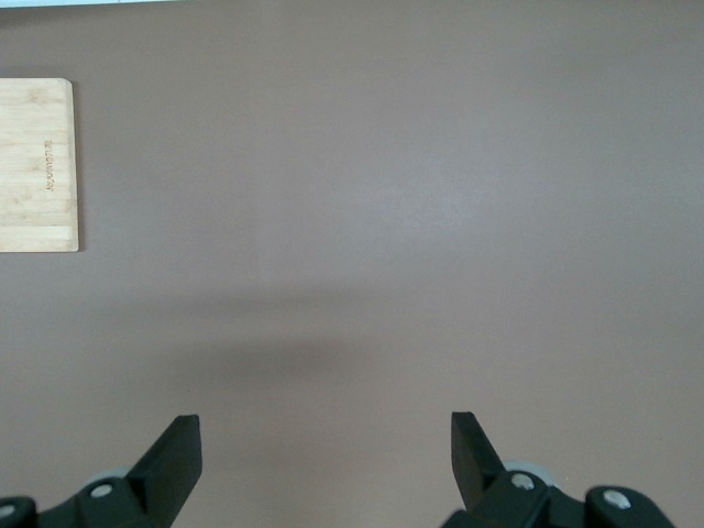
What's the depth of pixel (156, 262) in this frame in inches?
=> about 23.9 inches
What's the depth of pixel (417, 176) in this frame in inches?
=> about 23.3 inches
What's the depth of pixel (404, 495) in this frame in inches?
=> about 24.4 inches
What's the depth of pixel (419, 356) in this frame in inches?
=> about 23.9 inches
What's the depth of pixel (342, 210) in this frame in inches?
=> about 23.5 inches
What's the depth of pixel (270, 162) in this frame in inches?
=> about 23.4 inches
